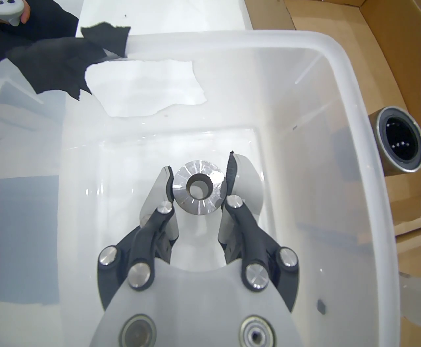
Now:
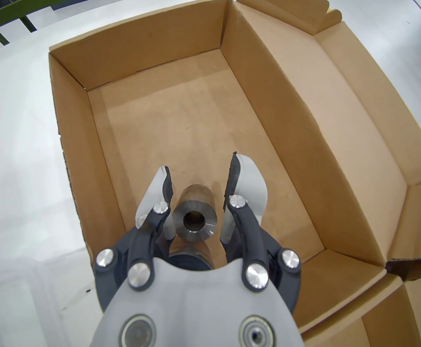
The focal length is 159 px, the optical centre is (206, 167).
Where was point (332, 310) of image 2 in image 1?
out of view
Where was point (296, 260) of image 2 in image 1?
on the gripper
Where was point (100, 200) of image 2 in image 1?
hidden
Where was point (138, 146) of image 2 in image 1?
hidden
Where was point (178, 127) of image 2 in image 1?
hidden
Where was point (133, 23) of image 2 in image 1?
out of view
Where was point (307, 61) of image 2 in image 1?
out of view
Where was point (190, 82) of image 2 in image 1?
[337, 21]
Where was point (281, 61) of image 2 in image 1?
out of view
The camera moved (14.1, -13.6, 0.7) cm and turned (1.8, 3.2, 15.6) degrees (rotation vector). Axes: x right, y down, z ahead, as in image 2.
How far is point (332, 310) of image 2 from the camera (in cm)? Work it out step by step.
In image 1: out of view, so can't triangulate
Estimated depth: about 10.4 cm
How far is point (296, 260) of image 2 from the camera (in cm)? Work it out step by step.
In image 1: it moves with the camera, so can't triangulate
Estimated depth: about 6.6 cm
